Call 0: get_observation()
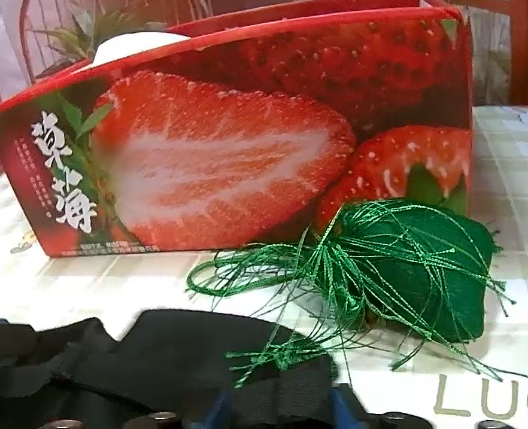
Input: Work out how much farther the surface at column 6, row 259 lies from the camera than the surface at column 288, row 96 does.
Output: 13.9 cm.
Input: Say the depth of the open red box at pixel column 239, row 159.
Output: 24.3 cm.
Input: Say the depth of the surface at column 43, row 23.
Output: 68.2 cm.
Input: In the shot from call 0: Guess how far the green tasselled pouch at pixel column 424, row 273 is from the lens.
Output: 16.4 cm.
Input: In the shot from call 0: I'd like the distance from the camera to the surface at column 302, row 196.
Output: 24.5 cm.
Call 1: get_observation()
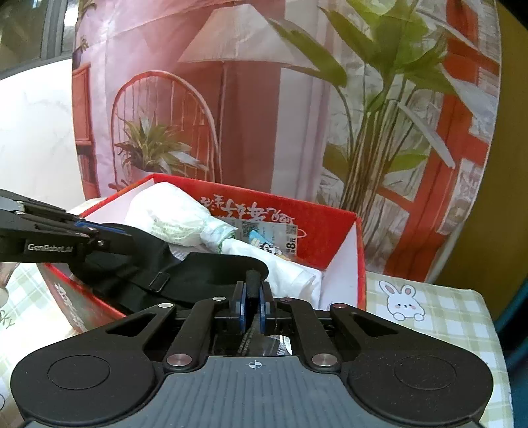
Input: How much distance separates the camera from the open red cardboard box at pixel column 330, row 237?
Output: 30.5 cm.
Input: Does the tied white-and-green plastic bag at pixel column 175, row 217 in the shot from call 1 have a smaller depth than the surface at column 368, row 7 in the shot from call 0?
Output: Yes.
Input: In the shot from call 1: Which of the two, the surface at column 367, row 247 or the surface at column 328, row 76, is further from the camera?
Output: The surface at column 367, row 247.
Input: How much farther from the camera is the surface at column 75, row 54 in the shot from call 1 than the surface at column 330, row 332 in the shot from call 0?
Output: 37.8 cm.
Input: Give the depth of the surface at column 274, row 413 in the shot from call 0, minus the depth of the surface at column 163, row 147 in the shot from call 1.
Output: -40.4 cm.
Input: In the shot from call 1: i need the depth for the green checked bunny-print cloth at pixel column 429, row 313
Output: 30.1 cm.
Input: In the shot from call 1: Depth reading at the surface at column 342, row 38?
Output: 29.5 cm.
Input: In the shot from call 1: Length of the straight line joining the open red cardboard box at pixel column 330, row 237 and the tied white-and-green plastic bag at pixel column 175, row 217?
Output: 19.1 cm.
